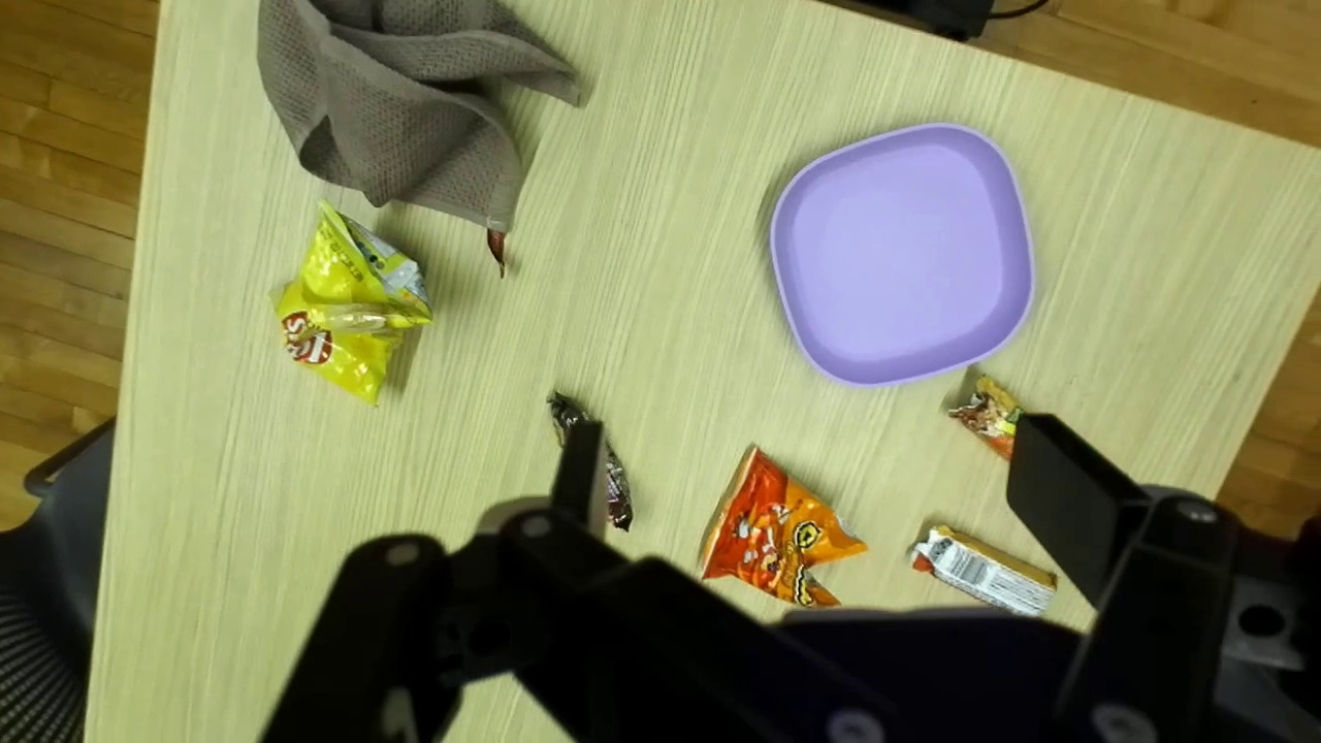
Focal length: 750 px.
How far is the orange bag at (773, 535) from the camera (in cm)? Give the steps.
Physical span ~ 9.9 cm
Edge pixels: (718, 506), (827, 563)
Span in the image = sqrt((827 - 718)**2 + (563 - 506)**2) = 123 px
Distance = focal length * physical span / span in the image = 750 * 9.9 / 123 = 60.4 cm
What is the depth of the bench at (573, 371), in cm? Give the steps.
Physical span ~ 94.6 cm
Edge pixels: (124, 371), (1277, 371)
Span in the image = 1277 - 124 = 1153 px
Distance = focal length * physical span / span in the image = 750 * 94.6 / 1153 = 61.5 cm
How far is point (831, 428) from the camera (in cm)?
62.2
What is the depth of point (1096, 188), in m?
0.567
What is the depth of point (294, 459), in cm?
65.6
